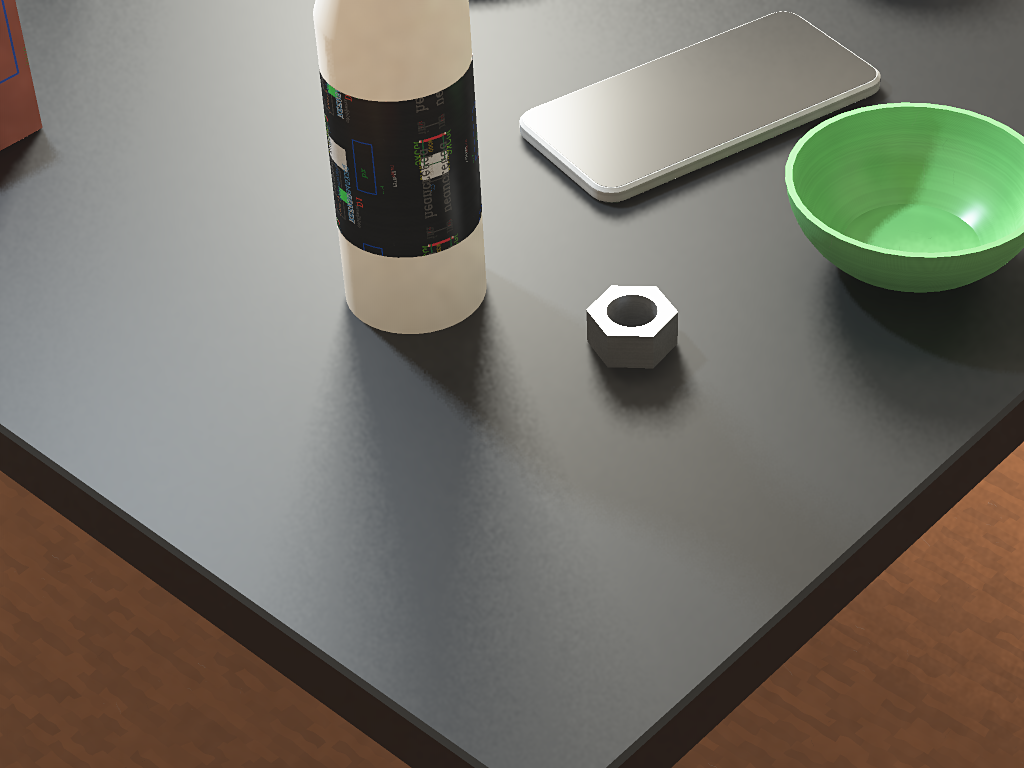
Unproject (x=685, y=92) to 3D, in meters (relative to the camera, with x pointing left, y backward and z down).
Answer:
(-0.080, -1.046, -0.135)

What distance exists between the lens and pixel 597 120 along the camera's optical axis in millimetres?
1032

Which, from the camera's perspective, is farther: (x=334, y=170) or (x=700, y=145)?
(x=700, y=145)

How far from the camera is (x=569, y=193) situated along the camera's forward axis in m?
1.004

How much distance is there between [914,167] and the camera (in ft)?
3.223

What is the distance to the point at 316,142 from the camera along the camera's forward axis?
3.420 feet

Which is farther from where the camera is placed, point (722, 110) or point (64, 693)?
point (64, 693)

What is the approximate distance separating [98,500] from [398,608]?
0.440 ft

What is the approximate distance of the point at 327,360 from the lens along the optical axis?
3.031 feet

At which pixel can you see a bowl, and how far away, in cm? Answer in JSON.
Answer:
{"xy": [910, 194], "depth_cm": 98.1}

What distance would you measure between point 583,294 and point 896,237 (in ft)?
0.450

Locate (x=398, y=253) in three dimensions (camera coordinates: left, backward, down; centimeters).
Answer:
(4.6, -90.7, -5.2)

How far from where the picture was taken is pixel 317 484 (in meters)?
0.868

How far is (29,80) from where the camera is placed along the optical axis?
104.1cm

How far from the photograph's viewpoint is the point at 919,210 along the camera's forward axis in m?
0.977

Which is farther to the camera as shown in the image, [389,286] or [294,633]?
[389,286]

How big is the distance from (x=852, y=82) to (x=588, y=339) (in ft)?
0.703

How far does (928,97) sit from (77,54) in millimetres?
412
